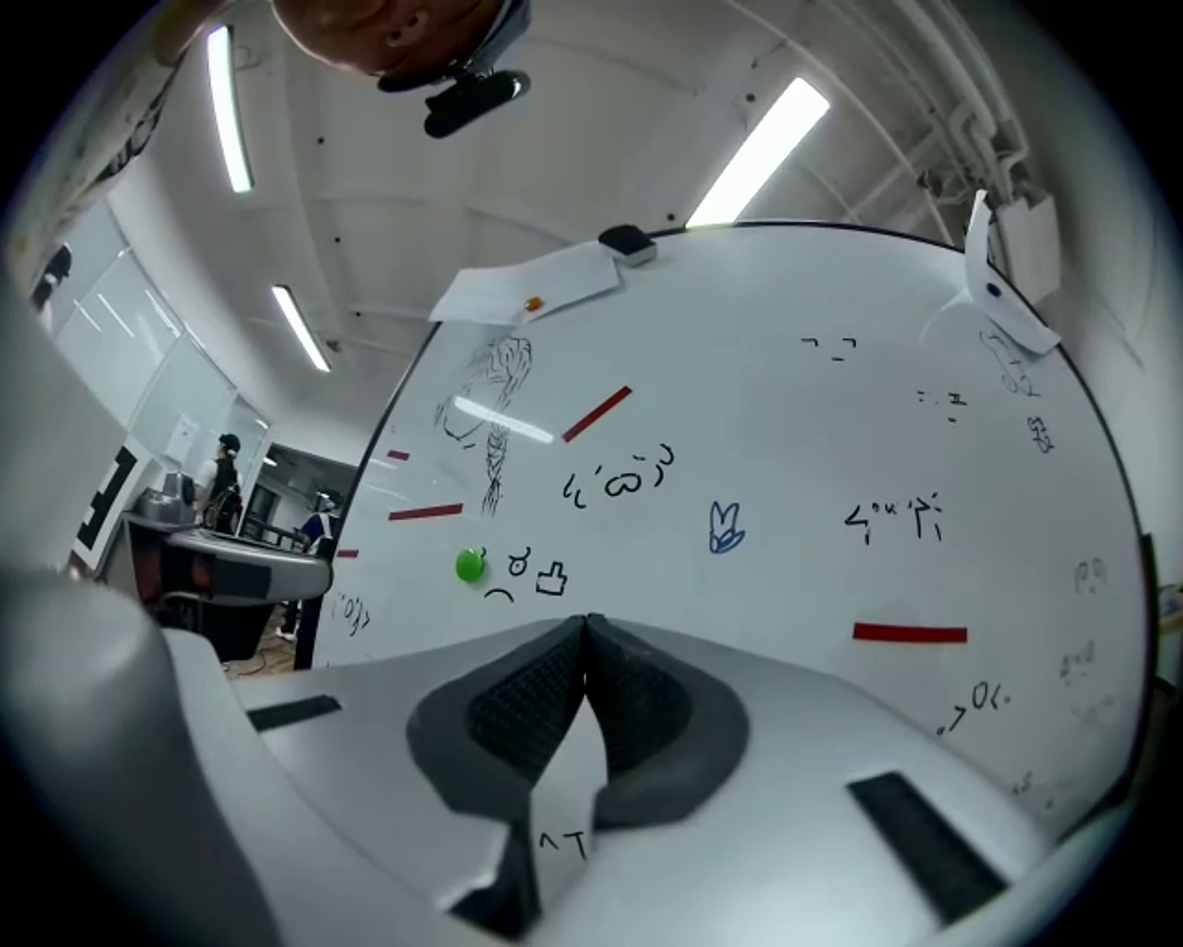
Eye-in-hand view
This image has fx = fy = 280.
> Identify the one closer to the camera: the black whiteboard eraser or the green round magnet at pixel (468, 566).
The green round magnet, it seems.
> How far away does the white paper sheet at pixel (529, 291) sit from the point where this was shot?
Around 16.0 inches.
